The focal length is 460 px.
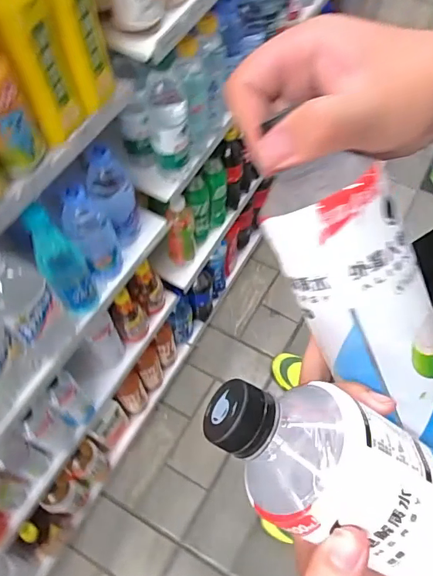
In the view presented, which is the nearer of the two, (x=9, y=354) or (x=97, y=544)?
(x=9, y=354)

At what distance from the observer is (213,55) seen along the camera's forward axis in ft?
2.729

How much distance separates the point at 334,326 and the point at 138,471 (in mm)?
1191

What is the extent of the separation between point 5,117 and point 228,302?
45.48 inches

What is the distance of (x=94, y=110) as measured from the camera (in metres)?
0.578

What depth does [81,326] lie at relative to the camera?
2.446ft

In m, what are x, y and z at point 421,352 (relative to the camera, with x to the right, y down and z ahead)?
(0.109, 0.034, 0.241)

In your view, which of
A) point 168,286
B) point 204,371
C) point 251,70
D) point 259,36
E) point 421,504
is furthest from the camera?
point 204,371

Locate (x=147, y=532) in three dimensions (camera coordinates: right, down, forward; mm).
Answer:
(-187, 667, 1210)

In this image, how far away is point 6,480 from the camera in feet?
2.638

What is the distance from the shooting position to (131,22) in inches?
22.42

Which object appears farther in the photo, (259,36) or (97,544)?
(97,544)

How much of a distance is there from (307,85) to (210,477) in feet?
4.047

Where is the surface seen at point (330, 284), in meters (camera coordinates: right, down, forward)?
(0.057, -0.002, 0.228)

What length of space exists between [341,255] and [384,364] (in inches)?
2.63

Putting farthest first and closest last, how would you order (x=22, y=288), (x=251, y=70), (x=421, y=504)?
(x=22, y=288), (x=251, y=70), (x=421, y=504)

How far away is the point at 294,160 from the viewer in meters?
0.212

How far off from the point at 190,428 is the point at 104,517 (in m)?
0.341

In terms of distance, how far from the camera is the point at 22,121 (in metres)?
0.488

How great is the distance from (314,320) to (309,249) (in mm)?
46

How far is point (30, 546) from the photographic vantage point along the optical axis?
3.212 feet

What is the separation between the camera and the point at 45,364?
71.0 centimetres

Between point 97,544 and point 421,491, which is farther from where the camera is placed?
point 97,544
